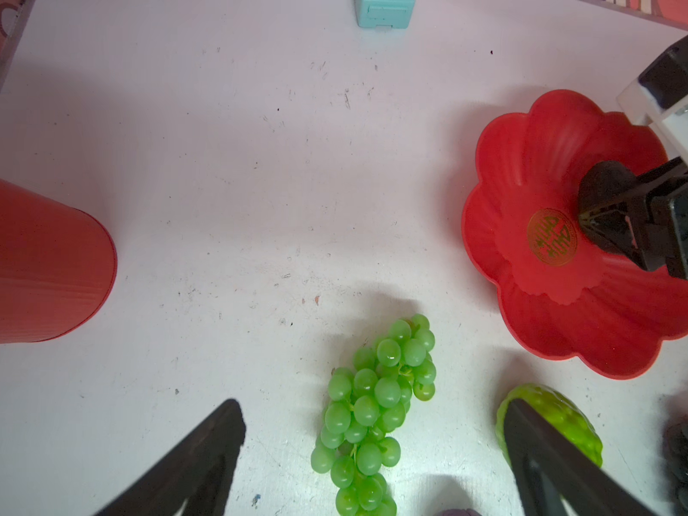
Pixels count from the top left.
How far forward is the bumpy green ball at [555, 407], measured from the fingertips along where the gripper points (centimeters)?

Around 9.5 cm

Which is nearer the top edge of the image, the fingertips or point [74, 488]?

The fingertips

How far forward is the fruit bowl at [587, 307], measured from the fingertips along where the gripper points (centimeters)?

Around 18.3 cm

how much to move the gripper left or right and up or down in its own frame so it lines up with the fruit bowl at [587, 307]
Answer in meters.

Right 0.226 m and down 0.095 m

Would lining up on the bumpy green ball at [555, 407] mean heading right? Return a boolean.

True

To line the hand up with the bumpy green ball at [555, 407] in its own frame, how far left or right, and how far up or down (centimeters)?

Right 15.1 cm and down 12.3 cm

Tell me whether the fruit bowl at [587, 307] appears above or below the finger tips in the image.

Above

